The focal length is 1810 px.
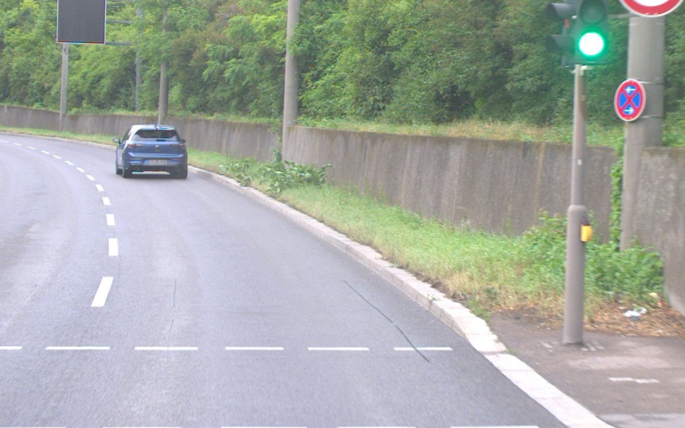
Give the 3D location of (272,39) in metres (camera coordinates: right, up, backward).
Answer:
(-2.00, 4.90, -51.23)

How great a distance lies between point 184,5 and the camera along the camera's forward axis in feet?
246

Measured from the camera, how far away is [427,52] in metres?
34.9

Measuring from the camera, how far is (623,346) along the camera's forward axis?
14.9 m

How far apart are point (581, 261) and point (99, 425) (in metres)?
7.97

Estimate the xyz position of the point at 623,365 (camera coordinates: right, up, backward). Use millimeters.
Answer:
(2185, -1168, -14016)

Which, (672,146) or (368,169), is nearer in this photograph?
(672,146)

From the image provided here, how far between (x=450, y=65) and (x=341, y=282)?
8.79m

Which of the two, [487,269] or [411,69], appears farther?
[411,69]

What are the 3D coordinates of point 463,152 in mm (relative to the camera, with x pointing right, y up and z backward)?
(1868, 936, -27816)

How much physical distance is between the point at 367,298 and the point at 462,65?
401 inches

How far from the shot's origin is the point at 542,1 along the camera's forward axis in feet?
78.4

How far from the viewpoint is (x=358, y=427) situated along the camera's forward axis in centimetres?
1084

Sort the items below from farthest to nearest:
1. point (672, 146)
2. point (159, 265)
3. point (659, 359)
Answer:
point (159, 265) > point (672, 146) > point (659, 359)

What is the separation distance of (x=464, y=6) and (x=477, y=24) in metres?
1.37

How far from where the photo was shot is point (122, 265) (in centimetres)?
2246

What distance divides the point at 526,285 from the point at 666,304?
67.0 inches

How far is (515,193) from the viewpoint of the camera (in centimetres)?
2426

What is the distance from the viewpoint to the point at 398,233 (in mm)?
24466

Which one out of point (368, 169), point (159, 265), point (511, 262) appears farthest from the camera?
point (368, 169)

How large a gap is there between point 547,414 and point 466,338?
14.4 ft

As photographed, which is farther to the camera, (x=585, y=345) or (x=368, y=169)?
(x=368, y=169)

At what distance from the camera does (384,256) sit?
23.1 meters
